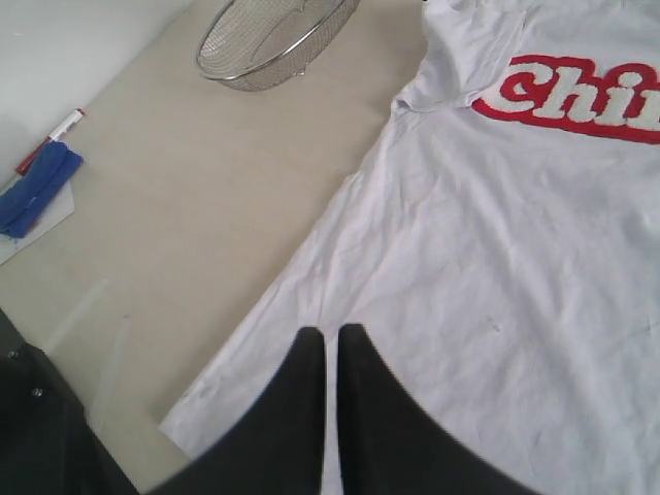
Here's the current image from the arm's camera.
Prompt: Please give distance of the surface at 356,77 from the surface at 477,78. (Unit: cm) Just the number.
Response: 15.7

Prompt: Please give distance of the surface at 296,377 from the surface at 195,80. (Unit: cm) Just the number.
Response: 77.0

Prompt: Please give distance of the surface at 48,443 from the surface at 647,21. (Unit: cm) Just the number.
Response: 65.7

